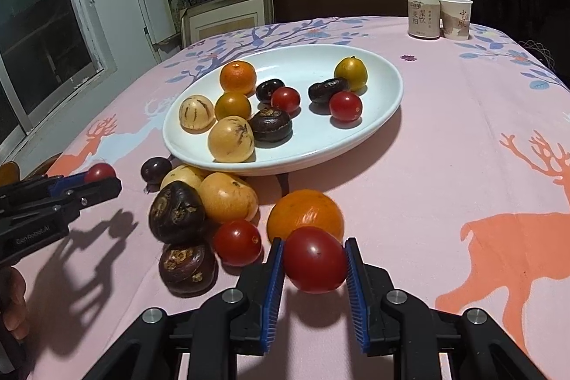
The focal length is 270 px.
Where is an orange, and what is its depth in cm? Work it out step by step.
Pixel: (306, 215)
Edges: (269, 214), (343, 215)
Apparent size = sqrt((343 - 269)**2 + (215 - 214)**2) = 74 px
Physical size ~ 4.1 cm
Distance from the camera = focal length * physical size / apparent size = 270 * 4.1 / 74 = 15.0 cm
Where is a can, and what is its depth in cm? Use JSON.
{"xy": [424, 15], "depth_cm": 41.1}
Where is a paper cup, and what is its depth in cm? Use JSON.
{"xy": [456, 17], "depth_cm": 40.0}
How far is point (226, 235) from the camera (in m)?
0.15
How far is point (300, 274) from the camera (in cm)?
10.3
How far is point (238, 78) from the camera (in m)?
0.30
